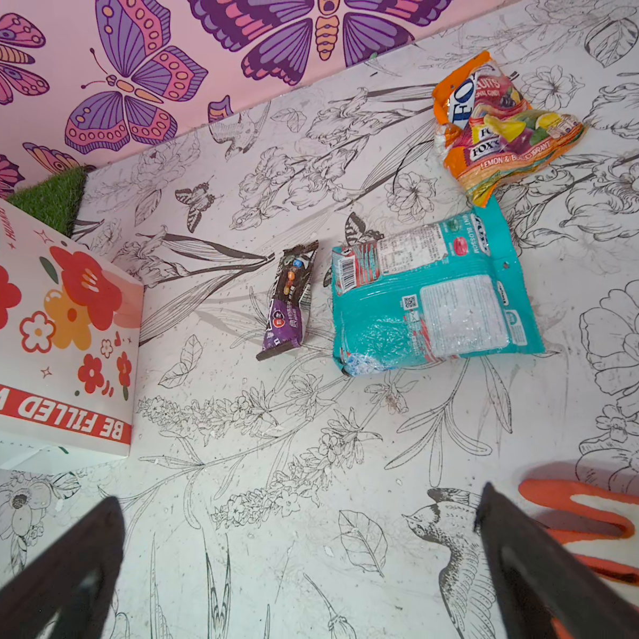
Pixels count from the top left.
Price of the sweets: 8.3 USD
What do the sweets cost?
The sweets cost 8.3 USD.
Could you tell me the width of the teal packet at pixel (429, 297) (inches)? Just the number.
4.6
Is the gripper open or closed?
The gripper is open.
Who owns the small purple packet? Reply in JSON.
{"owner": null, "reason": "can't tell from the photo"}
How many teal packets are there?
Just one.
